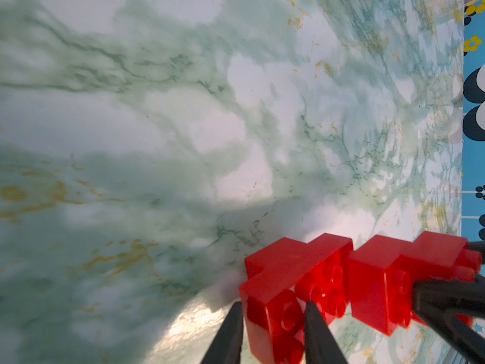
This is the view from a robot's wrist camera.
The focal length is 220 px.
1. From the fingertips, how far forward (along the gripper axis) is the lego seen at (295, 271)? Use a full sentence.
Measured along the approach axis, the fingertips are short of the lego seen at (295, 271) by 1.3 cm.
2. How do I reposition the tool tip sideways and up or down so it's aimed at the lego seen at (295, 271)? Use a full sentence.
The alignment correction needed for the lego seen at (295, 271) in the gripper's own frame is 1.2 cm to the right and 1.0 cm up.
